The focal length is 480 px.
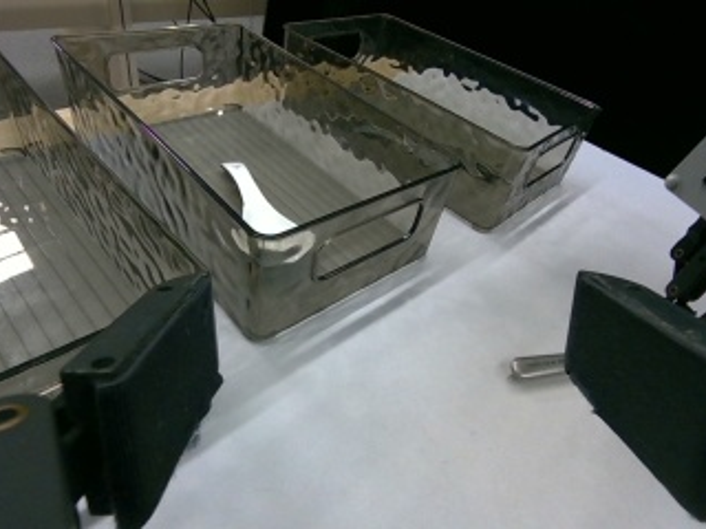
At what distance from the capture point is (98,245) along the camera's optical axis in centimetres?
29.0

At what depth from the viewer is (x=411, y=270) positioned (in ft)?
1.08

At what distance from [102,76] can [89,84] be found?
7.5 cm

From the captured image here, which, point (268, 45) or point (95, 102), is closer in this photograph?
point (95, 102)

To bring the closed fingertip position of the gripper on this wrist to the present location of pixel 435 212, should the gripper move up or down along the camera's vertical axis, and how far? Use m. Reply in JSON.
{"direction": "up", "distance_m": 0.041}

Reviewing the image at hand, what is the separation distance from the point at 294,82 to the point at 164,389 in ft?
1.18

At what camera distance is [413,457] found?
22.8 cm

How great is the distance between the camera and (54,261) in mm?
277

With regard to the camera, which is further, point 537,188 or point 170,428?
point 537,188

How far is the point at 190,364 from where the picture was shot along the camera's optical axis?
8.4 centimetres

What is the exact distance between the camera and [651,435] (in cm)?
7.5

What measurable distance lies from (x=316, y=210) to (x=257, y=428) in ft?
0.59

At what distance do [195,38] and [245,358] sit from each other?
28.9cm

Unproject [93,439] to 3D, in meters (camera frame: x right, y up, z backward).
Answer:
(-0.035, -0.024, -0.065)

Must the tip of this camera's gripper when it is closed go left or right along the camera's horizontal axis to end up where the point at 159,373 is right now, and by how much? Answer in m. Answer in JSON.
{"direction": "left", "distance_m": 0.039}

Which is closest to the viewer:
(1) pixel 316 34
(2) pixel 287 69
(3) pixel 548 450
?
(3) pixel 548 450

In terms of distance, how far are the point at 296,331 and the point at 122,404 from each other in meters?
0.21

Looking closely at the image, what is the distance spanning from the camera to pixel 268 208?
327 millimetres

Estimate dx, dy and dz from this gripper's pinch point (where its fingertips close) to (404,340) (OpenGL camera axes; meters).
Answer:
(0.020, -0.037, -0.168)

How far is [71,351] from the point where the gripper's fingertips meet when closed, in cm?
10.8

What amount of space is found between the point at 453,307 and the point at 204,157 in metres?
0.23

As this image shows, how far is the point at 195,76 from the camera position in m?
0.42

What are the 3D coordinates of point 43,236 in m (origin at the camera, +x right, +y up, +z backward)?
(-0.188, 0.017, -0.289)

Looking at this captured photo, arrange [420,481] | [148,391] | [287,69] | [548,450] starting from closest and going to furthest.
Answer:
[148,391], [420,481], [548,450], [287,69]

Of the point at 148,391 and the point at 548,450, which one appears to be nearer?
the point at 148,391

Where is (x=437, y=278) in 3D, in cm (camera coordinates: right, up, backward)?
(5.8, -1.0, -32.9)

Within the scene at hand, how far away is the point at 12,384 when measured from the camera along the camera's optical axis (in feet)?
0.48
